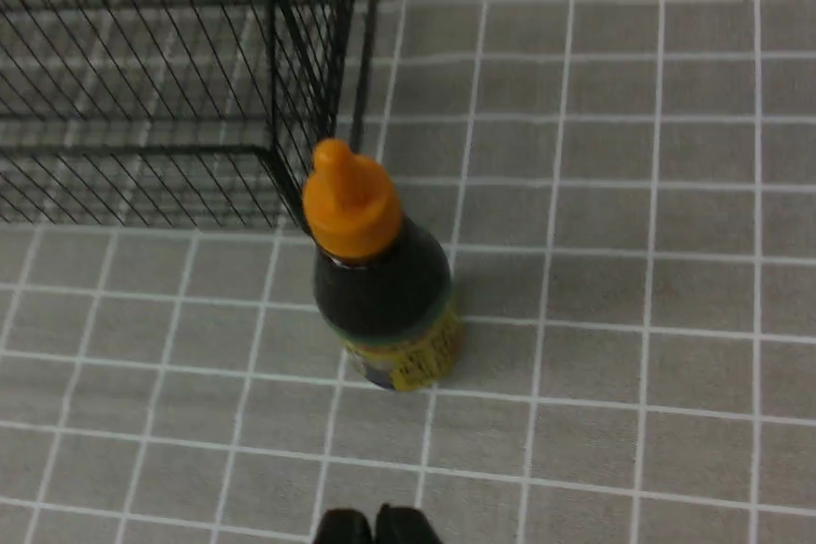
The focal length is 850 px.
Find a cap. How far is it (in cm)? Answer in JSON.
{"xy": [350, 199], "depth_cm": 27.6}
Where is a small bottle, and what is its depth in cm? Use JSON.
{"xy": [384, 283], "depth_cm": 31.1}
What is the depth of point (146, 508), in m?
0.427
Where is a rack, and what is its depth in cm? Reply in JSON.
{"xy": [131, 113], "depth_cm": 51.7}
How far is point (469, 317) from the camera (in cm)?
42.7
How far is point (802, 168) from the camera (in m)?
0.419
